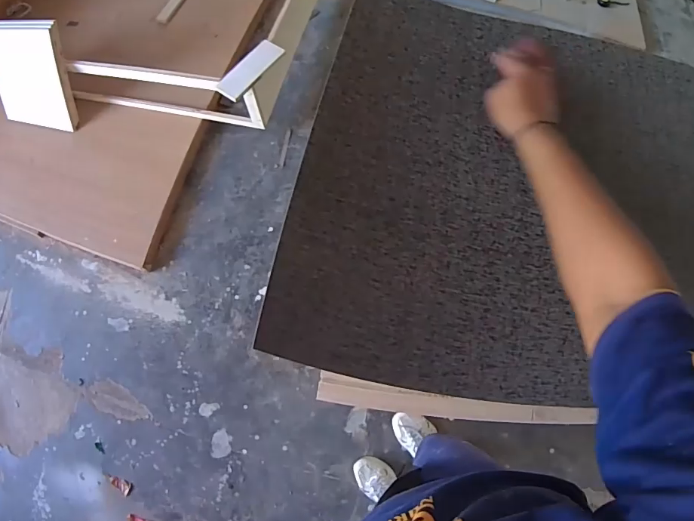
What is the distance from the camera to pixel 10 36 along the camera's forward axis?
1314 millimetres

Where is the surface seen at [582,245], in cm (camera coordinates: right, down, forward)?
(19.9, -0.8, 36.1)

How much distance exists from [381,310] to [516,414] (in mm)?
173

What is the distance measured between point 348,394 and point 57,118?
70.27 inches

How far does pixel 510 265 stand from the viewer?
46.1 cm

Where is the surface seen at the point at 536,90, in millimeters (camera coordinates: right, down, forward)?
(221, -195, 486)

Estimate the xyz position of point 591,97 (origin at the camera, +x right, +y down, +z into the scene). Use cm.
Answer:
(32.5, -20.9, 53.1)

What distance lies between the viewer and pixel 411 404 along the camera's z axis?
44.2cm

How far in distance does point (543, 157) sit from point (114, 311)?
4.962 ft

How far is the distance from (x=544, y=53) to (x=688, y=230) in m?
0.31

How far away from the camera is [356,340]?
40.4cm

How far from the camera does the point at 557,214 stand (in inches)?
15.55

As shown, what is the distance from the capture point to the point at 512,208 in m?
0.48

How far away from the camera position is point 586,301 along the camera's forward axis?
34.8 centimetres

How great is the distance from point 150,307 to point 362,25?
1297 mm

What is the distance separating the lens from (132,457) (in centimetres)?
135.8

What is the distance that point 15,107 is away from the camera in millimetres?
1593
